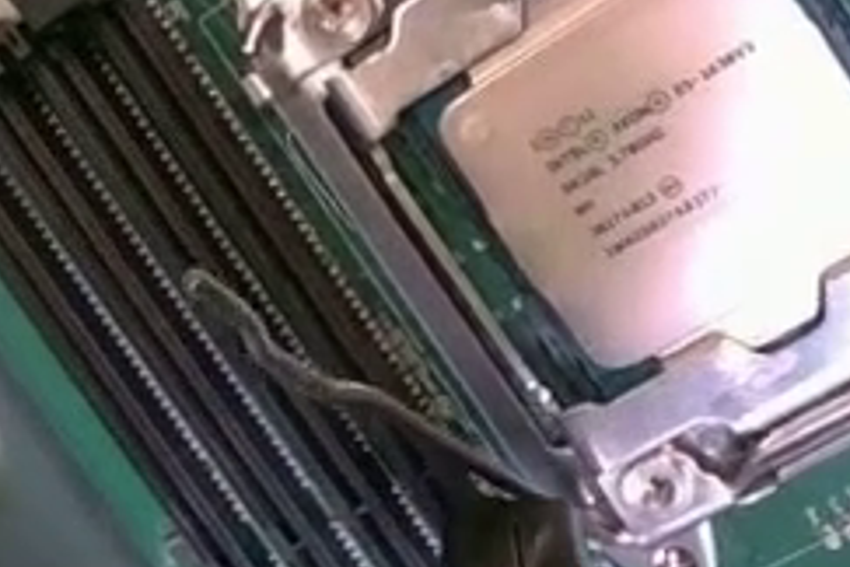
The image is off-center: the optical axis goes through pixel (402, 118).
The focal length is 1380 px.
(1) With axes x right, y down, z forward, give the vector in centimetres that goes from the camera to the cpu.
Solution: (3.1, 0.7, 15.7)
